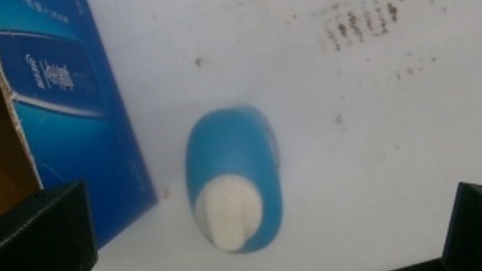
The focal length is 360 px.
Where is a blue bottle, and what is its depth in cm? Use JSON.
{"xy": [235, 179], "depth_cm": 17.6}
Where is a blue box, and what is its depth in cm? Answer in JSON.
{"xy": [60, 90], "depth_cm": 25.1}
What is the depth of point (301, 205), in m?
0.361
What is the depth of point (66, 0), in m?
0.299
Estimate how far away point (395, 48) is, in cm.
32.3
